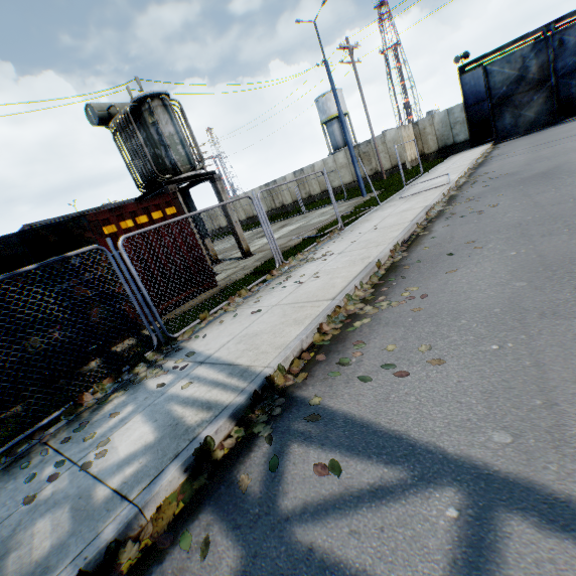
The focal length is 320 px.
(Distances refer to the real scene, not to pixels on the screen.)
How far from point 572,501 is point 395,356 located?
1944mm

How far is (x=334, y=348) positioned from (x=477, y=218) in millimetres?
5655

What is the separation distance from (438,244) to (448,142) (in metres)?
25.4

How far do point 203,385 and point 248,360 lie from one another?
65 cm

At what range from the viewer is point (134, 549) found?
2.51m

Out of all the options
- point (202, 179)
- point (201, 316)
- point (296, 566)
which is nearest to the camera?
point (296, 566)

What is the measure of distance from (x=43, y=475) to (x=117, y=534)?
5.78ft

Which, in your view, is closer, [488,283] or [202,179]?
[488,283]

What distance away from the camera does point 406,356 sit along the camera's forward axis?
11.6 feet

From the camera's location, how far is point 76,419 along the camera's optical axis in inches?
185

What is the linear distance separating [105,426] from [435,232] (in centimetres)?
756

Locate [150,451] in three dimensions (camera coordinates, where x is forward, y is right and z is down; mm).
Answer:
(3299, -1385, 1655)

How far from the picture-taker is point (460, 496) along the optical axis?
1977 millimetres

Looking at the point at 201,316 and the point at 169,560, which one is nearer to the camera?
the point at 169,560

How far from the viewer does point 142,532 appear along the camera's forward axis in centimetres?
261

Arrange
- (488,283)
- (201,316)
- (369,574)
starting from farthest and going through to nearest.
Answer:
(201,316) > (488,283) > (369,574)

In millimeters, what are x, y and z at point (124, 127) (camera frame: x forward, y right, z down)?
(11380, -5655, -5567)

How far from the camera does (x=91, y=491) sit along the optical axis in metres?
3.06

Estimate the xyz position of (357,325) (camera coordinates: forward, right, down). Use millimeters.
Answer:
(4635, 1020, 547)

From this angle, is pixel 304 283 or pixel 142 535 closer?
pixel 142 535

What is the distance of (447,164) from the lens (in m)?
20.5

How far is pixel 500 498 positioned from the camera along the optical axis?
6.18 ft

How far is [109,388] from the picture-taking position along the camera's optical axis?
5.11 meters
